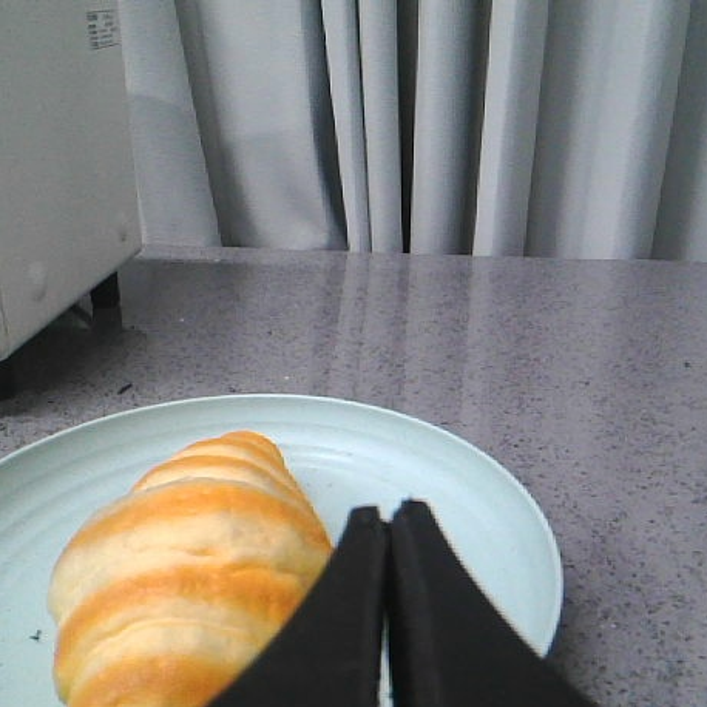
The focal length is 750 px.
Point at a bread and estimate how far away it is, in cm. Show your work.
Location: (186, 579)
Edge pixels: (56, 684), (300, 489)
Span in pixels = √((300 - 56)² + (684 - 489)²) = 312 px
Physical span ≈ 8.6 cm
Depth = focal length · physical span / span in pixels = 750 · 8.6 / 312 = 20.7 cm
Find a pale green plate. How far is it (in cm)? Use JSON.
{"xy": [471, 511], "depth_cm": 27.1}
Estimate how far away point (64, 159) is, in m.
0.392
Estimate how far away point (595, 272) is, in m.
0.621
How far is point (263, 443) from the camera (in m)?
0.265
